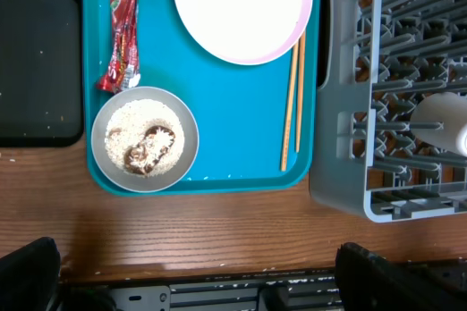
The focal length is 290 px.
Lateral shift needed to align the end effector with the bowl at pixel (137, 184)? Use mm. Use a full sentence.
Lining my fingers up with the bowl at pixel (137, 184) takes a sideways move of 71 mm to the left.
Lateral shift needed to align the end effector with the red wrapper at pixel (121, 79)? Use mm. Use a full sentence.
Lining my fingers up with the red wrapper at pixel (121, 79) takes a sideways move of 86 mm to the left.
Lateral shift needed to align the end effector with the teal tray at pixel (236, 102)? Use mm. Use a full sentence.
Lining my fingers up with the teal tray at pixel (236, 102) takes a sideways move of 51 mm to the right.
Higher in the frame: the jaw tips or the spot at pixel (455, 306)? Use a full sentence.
The jaw tips are higher in the frame.
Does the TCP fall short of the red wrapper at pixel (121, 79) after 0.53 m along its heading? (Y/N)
N
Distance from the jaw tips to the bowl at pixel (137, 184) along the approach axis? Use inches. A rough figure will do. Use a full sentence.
The along-axis distance from the fingertips to the bowl at pixel (137, 184) works out to 8 in.
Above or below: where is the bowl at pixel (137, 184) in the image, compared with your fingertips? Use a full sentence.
In the image, the bowl at pixel (137, 184) is above the fingertips.
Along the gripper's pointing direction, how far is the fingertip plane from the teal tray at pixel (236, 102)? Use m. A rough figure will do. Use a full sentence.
Ignoring sideways offset, the teal tray at pixel (236, 102) is ahead of the fingertips along the tool axis by 0.31 m.
